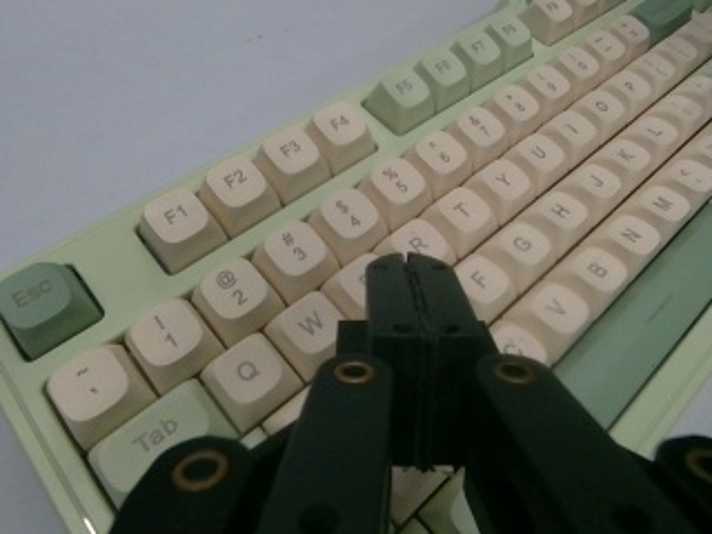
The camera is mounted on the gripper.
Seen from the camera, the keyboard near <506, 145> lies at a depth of 0.159 meters.
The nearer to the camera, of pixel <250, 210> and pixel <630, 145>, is pixel <250, 210>.
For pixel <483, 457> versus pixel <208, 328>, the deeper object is pixel <208, 328>.
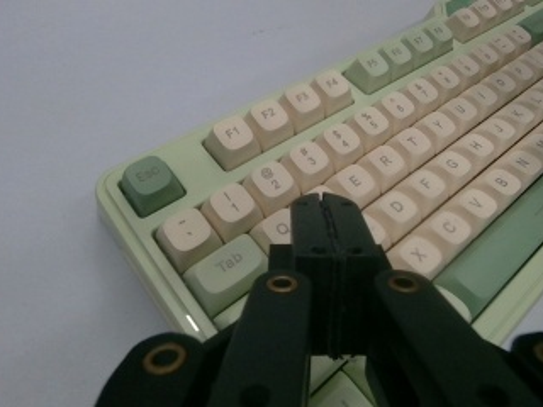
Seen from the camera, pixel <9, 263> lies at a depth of 0.156 meters.
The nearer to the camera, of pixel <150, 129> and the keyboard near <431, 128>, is the keyboard near <431, 128>.
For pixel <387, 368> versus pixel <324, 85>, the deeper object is pixel <324, 85>.
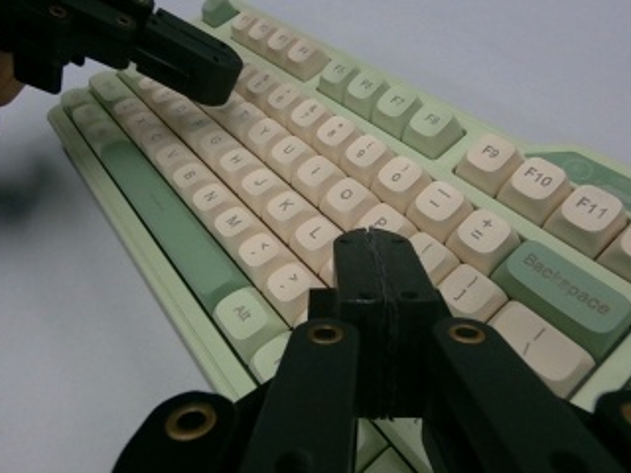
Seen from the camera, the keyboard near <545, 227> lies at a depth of 0.137 meters.
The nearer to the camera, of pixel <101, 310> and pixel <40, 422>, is pixel <40, 422>.
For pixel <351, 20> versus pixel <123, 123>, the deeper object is pixel <351, 20>.
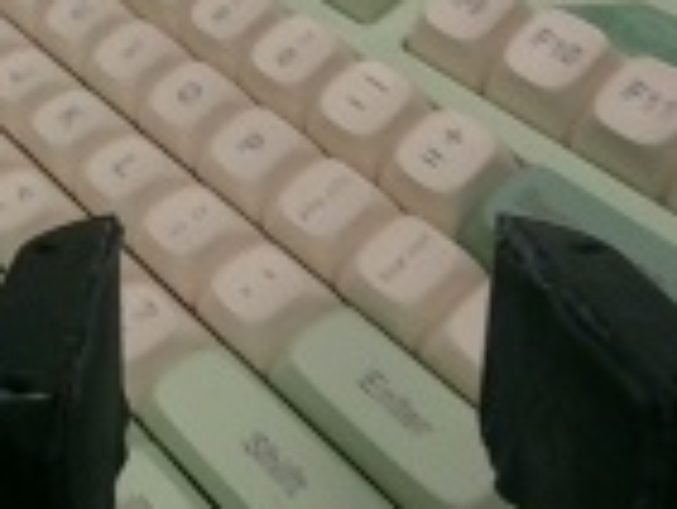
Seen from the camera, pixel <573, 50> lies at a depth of 0.179 meters.
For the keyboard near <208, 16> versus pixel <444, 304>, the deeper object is the keyboard near <208, 16>.
